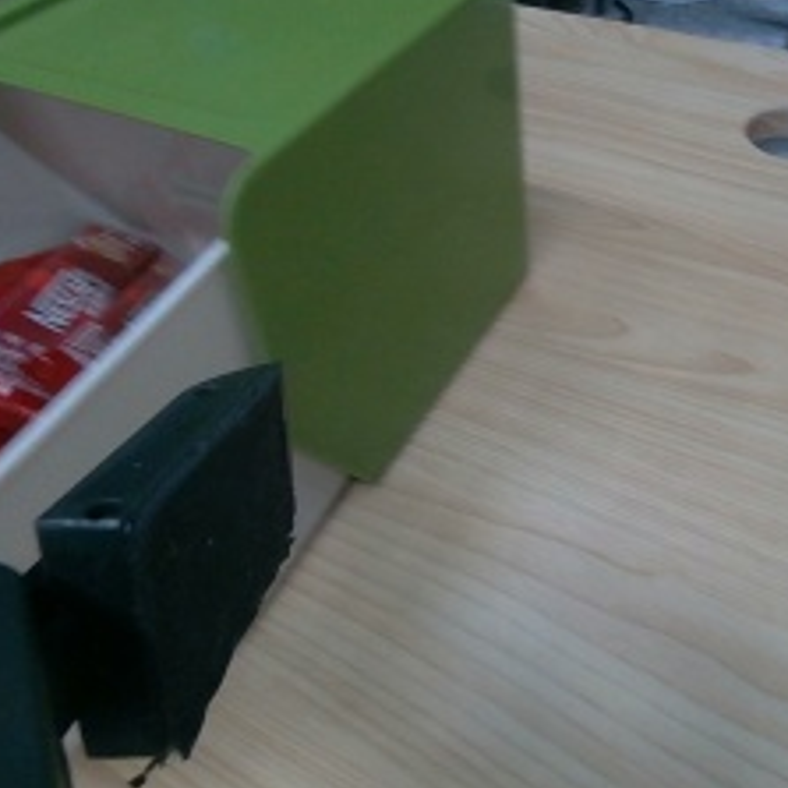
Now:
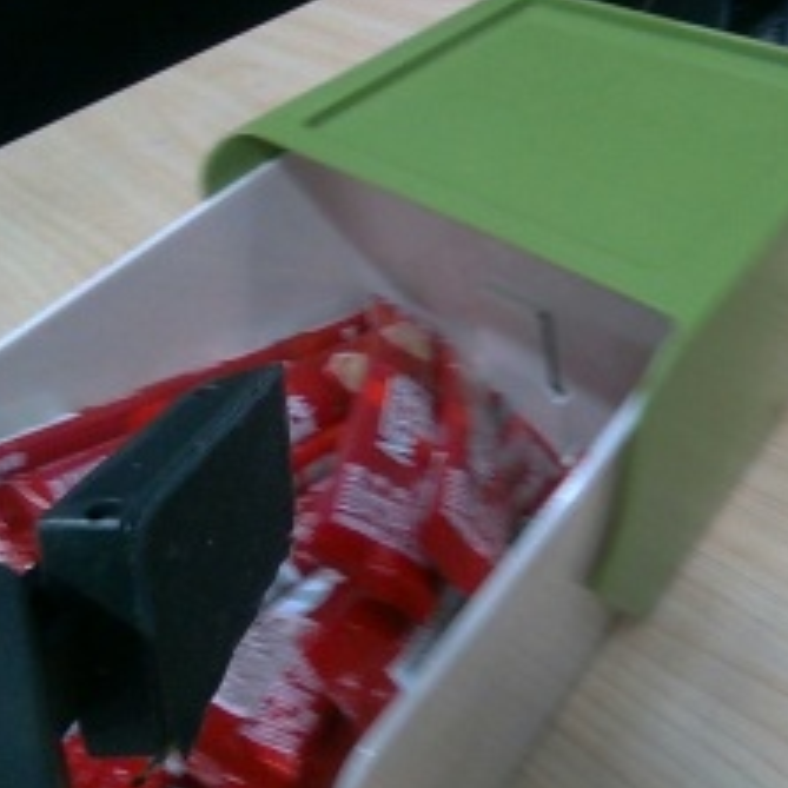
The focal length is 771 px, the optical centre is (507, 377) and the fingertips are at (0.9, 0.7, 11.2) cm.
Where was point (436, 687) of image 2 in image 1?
[17, 466]
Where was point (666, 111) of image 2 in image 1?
[305, 2]
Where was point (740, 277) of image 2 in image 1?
[322, 116]
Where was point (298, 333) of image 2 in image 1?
[6, 259]
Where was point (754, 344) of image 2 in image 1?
[396, 197]
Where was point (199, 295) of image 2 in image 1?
out of view
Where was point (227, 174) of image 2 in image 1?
out of view
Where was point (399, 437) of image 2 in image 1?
[56, 311]
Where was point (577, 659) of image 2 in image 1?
[307, 520]
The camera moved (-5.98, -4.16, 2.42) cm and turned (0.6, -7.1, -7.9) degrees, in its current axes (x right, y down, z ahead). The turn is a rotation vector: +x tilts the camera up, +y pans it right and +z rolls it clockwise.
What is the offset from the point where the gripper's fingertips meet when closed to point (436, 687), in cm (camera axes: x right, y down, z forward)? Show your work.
Match in image 1: (17, 466)
Lens distortion: small
Without the rotation = (17, 466) rotated by (-0.6, 7.1, 7.9) degrees = (134, 411)
Shift in x = 134 - 436 = -302 px
Pixels from centre = 134 - 507 = -373 px
Depth = (focal length * move right - pixels from centre * move ahead) / shift = (771 * (-5.98) - (-373) * 2.42) / (-302) = (-4610.58 - (-902.66)) / (-302) = -3707.92 / (-302) = 12.3 cm
Right of the camera = (x - centre x) * depth / focal length = (436 - 507) * 12.3 / 771 = -1.1 cm
Down from the camera = (y - centre y) * depth / focal length = (687 - 377) * 12.3 / 771 = 4.9 cm
Offset = (right, down, depth) - fingertips = (-1.1, 4.9, 12.3) - (0.9, 0.7, 11.2) = (-2.0, 4.2, 1.1) cm
Between the fingers? no
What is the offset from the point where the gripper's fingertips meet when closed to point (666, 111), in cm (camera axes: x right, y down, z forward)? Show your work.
Match in image 1: (305, 2)
Lens distortion: small
Without the rotation = (305, 2) rotated by (-0.6, 7.1, 7.9) degrees = (456, 2)
Shift in x = 456 - 666 = -210 px
Pixels from centre = 456 - 507 = -51 px
Depth = (focal length * move right - pixels from centre * move ahead) / shift = (771 * (-5.98) - (-51) * 2.42) / (-210) = (-4610.58 - (-123.42)) / (-210) = -4487.16 / (-210) = 21.4 cm
Right of the camera = (x - centre x) * depth / focal length = (666 - 507) * 21.4 / 771 = 4.4 cm
Down from the camera = (y - centre y) * depth / focal length = (111 - 377) * 21.4 / 771 = -7.4 cm
Offset = (right, down, depth) - fingertips = (4.4, -7.4, 21.4) - (0.9, 0.7, 11.2) = (3.5, -8.1, 10.2) cm
Between the fingers? no
